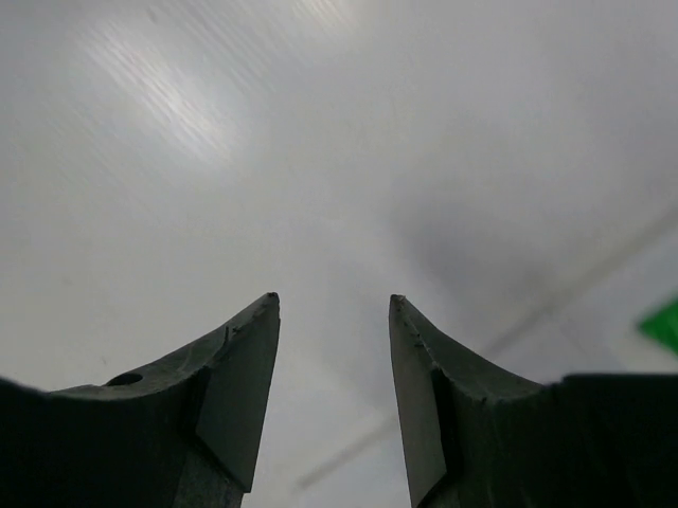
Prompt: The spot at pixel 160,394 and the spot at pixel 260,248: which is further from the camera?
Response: spot at pixel 260,248

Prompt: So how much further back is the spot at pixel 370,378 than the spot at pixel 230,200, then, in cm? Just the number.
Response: 4.2

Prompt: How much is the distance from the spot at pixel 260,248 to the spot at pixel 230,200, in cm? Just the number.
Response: 3.5

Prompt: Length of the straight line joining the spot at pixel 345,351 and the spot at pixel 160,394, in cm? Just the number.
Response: 23.6

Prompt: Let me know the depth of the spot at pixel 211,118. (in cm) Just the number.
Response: 23.9

